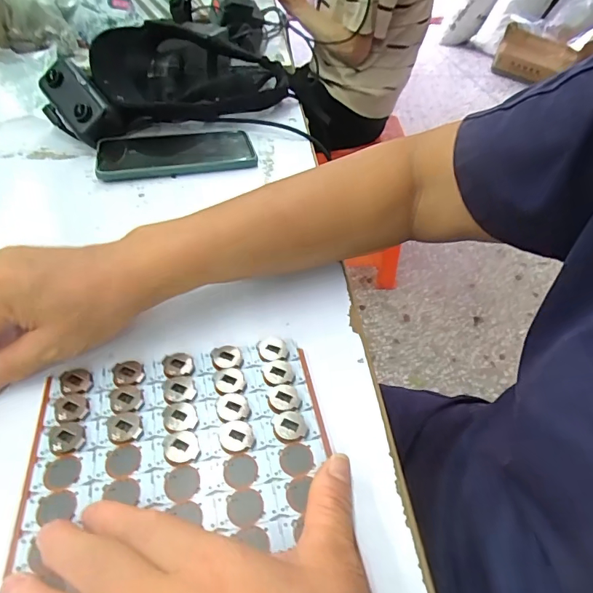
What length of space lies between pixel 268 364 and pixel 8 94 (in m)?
0.520

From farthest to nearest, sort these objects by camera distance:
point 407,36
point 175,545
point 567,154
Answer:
point 407,36
point 567,154
point 175,545

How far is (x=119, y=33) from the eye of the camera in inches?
20.06

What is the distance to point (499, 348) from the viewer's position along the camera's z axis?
1267 millimetres

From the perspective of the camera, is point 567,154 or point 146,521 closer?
point 146,521

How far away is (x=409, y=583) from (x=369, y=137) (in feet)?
3.629

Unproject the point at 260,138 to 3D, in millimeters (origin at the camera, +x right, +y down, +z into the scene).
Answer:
(-42, -187, 509)

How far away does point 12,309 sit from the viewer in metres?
0.237

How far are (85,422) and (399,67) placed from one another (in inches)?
41.15

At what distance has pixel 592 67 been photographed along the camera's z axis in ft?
0.690

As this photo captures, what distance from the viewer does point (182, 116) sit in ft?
1.631

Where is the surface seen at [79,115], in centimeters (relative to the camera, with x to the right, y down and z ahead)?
(-22.5, -18.8, 44.6)

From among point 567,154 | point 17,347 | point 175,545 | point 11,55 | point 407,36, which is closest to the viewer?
point 175,545

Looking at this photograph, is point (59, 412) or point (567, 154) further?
point (59, 412)

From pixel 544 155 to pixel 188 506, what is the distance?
257 millimetres

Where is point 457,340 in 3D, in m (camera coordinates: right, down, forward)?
(0.479, 0.129, 1.296)

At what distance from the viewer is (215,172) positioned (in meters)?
0.444

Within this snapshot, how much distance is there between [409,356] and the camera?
1248mm

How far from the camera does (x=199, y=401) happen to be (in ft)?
0.852

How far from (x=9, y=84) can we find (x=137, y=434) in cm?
54.7

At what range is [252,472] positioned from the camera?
0.233 m

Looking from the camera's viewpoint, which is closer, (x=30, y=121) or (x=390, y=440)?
(x=390, y=440)

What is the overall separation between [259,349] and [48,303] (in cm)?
12.4
